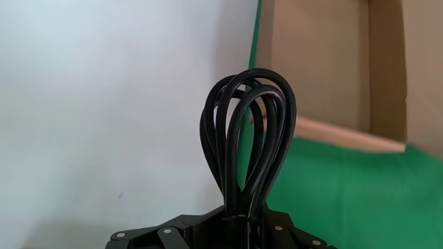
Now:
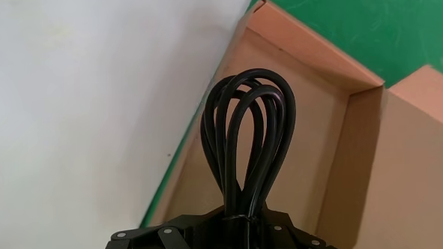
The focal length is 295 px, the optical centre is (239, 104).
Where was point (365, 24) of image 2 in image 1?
out of view
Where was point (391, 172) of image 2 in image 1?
[421, 41]
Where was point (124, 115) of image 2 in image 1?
[205, 43]
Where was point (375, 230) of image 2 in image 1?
[420, 86]
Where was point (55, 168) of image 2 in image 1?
[170, 90]
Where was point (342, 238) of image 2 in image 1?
[395, 99]
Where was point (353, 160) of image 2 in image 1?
[387, 42]
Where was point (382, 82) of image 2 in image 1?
out of view
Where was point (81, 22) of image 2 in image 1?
out of view
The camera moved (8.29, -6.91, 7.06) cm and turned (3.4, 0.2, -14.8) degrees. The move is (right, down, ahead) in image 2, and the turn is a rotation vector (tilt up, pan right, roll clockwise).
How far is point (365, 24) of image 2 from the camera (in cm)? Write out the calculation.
In image 1: out of view, so can't triangulate
Estimated depth ≈ 41.6 cm
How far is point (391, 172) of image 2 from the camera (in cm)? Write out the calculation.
In image 1: (421, 41)
Lens distortion: small
Corrected for the turn = (421, 41) rotated by (-3.4, -0.2, 14.8) degrees = (426, 107)
Shift in y = 107 − 172 = -65 px
Pixels from centre = 107 − 104 = 3 px
Depth = (focal length × move down − pixels from centre × move ahead) ÷ shift = (295 × (-6.91) − 3 × 7.06) ÷ (-65) = (-2038.45 − 21.18) ÷ (-65) = -2059.63 ÷ (-65) = 31.7 cm
